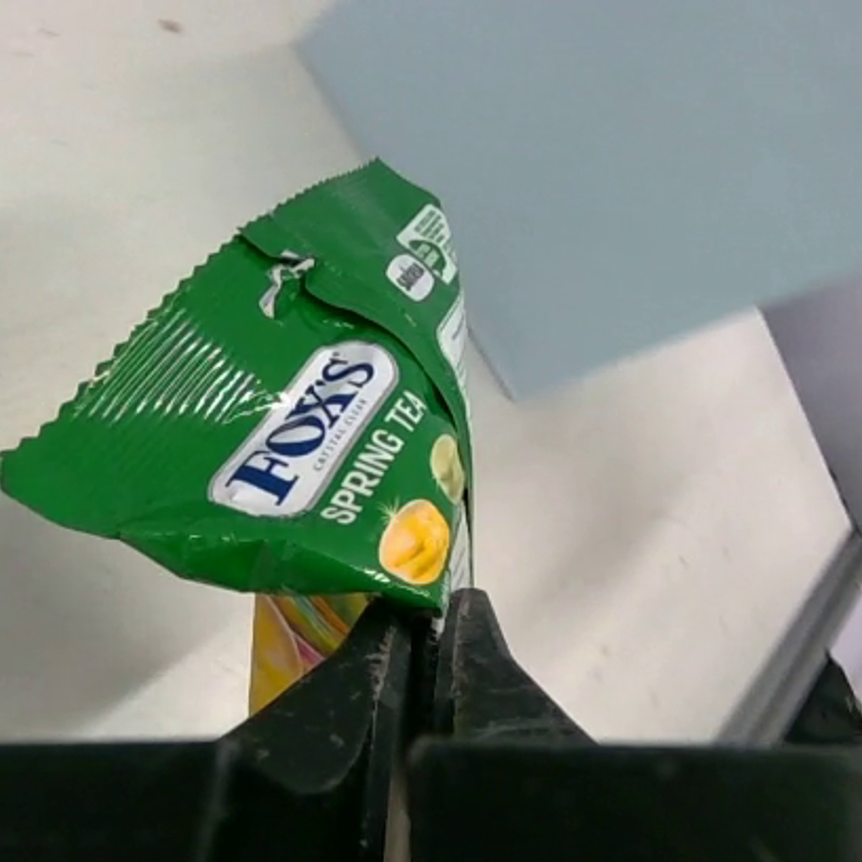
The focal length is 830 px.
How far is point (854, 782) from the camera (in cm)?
3.3
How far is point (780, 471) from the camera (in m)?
0.641
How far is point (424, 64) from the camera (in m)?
0.361
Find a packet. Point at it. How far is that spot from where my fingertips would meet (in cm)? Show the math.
Where the fingertips would meet: at (436, 607), depth ≈ 14.9 cm
Packet: at (268, 441), depth ≈ 12.1 cm
Forward = object depth - fingertip depth = 12.1 - 14.9 = -2.8 cm
Right of the fingertips ≈ -2.4 cm
Down from the fingertips ≈ -2.7 cm
Straight-line distance = √(forward² + right² + down²) = √((-2.8)² + (-2.4)² + (-2.7)²) = 4.6 cm
